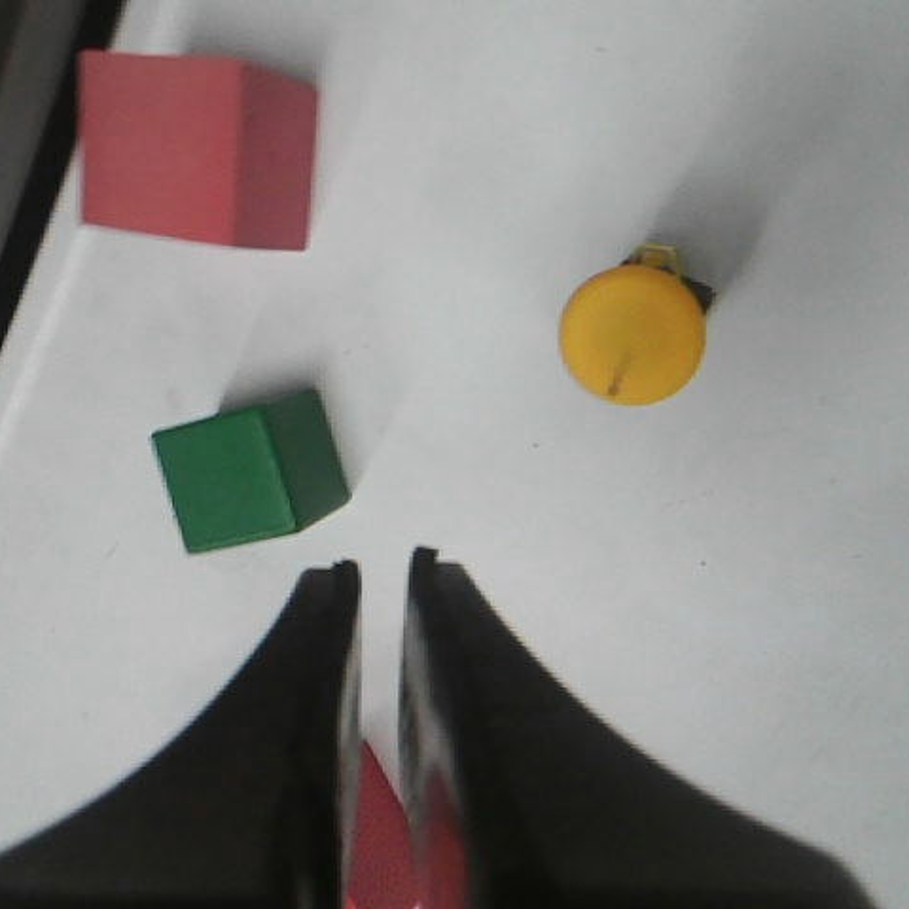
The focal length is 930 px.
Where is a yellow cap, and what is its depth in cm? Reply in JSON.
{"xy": [631, 332], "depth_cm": 24.0}
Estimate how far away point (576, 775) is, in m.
0.071
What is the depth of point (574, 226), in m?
0.314
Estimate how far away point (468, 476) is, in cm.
34.3
